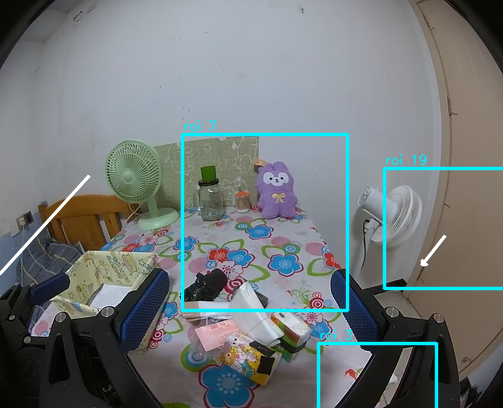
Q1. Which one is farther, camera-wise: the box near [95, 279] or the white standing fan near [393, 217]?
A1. Depth comparison of the box near [95, 279] and the white standing fan near [393, 217]: the farther is the white standing fan.

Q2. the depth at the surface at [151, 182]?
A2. The scene depth at the surface at [151, 182] is 55.8 centimeters.

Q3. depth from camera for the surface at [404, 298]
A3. The surface at [404, 298] lies at roughly 97.7 centimeters from the camera.

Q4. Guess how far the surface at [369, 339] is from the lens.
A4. From the viewpoint of this photo, the surface at [369, 339] is 6.1 centimeters away.

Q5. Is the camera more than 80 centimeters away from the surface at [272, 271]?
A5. no

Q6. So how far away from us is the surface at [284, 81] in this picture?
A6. The z-distance from the camera to the surface at [284, 81] is 61.5 centimeters.

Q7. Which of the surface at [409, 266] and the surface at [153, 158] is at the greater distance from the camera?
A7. Of the surface at [409, 266] and the surface at [153, 158], the one farther from the camera is the surface at [409, 266].

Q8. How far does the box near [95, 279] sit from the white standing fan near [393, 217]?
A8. Measured point to point, the white standing fan near [393, 217] and the box near [95, 279] are 96.4 centimeters apart.

